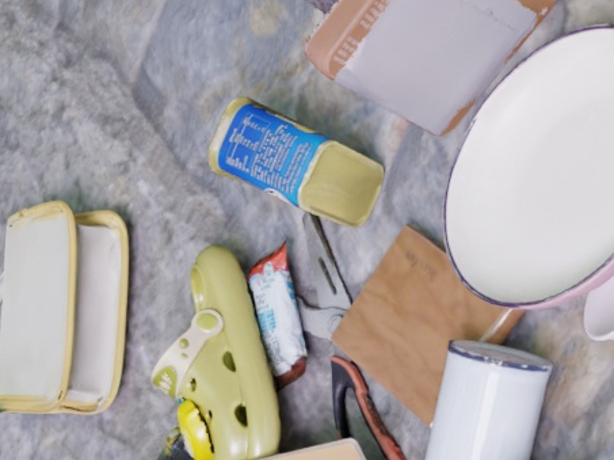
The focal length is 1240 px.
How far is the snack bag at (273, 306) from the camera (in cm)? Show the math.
Endpoints: (265, 256), (290, 382)
Real span ≈ 9.2 cm
Span in the image = √((290 − 265)² + (382 − 256)²) = 128 px
Depth = focal length × real span / span in the image = 1240 × 9.2 / 128 = 89.1 cm
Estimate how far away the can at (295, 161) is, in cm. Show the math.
Endpoints: (216, 128), (377, 198)
Real span ≈ 12.4 cm
Span in the image = √((377 − 216)² + (198 − 128)²) = 176 px
Depth = focal length × real span / span in the image = 1240 × 12.4 / 176 = 87.4 cm
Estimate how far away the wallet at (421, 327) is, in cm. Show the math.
Endpoints: (386, 250), (502, 342)
Real span ≈ 10.0 cm
Span in the image = √((502 − 386)² + (342 − 250)²) = 148 px
Depth = focal length × real span / span in the image = 1240 × 10.0 / 148 = 83.8 cm
